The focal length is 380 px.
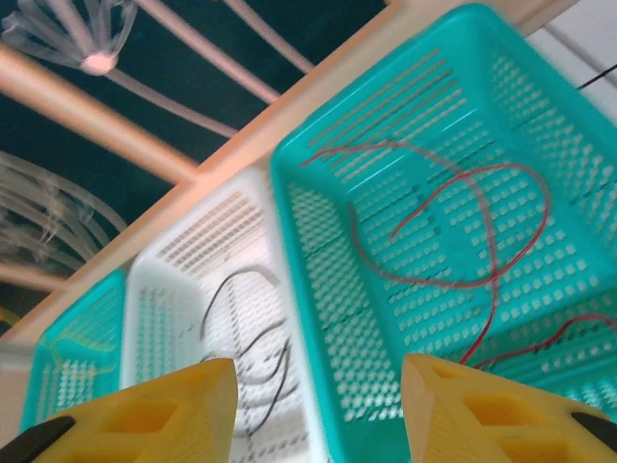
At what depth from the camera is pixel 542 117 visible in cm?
29.9

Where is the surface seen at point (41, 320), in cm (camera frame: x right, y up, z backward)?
(-52.6, -16.8, -74.5)

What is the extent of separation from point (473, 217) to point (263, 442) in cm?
33.3

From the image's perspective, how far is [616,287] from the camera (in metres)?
0.285

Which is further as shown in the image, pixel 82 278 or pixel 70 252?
pixel 82 278

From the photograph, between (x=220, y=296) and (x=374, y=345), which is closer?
(x=374, y=345)

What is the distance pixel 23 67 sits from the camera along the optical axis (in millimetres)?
374

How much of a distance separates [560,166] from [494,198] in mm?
70

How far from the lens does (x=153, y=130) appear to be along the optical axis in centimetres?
46.3

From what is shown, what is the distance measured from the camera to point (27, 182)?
1.584 ft

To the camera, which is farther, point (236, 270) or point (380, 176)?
point (236, 270)

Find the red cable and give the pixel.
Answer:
[434,282]

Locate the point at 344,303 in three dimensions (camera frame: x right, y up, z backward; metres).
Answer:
(0.035, -0.066, -0.371)

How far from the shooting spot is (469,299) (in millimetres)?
350

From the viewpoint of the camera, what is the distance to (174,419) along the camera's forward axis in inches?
2.50

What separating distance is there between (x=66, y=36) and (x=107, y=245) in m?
0.336

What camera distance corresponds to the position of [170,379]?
0.255 ft

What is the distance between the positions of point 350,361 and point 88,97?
388mm
